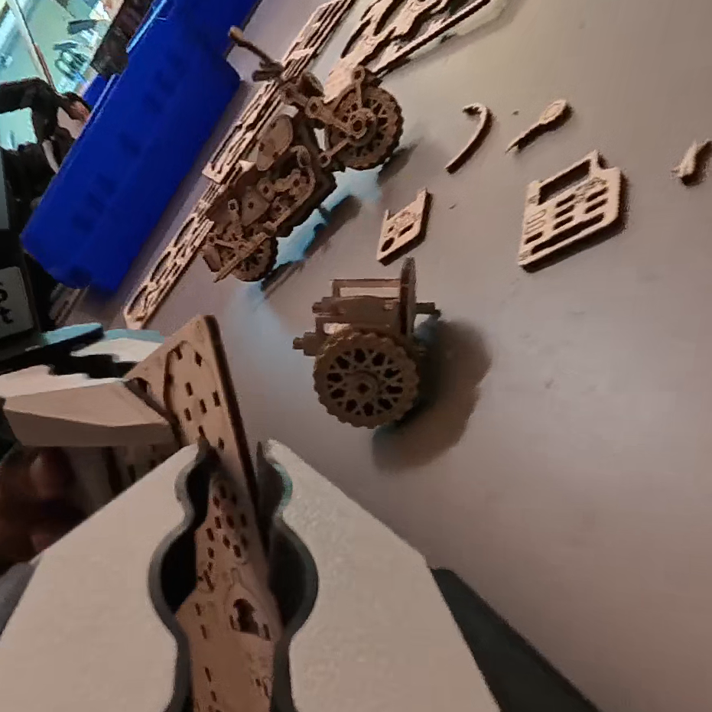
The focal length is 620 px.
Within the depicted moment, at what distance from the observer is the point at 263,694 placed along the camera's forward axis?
5.06 inches

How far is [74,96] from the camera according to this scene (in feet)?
3.79

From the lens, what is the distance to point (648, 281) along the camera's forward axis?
18.0cm

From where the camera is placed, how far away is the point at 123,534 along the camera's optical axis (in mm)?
91

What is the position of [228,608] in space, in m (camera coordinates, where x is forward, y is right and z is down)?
(0.138, -0.032, 0.063)

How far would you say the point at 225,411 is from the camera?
133mm

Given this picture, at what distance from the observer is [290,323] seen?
0.32 m

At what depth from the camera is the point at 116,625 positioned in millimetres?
72

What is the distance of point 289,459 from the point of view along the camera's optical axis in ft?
0.40

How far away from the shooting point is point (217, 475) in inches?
5.44
